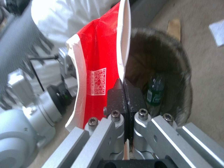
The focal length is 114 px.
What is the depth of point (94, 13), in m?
0.652
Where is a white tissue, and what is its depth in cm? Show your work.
Pixel: (217, 29)
Edges: (216, 22), (216, 44)
Size in the image = 44 - 22 = 22 px
Real size ≈ 12.0 cm
Distance = focal length × real size / size in the image = 114 × 12.0 / 22 = 62.2 cm
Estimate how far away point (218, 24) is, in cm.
67.3
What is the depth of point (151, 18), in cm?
93.4
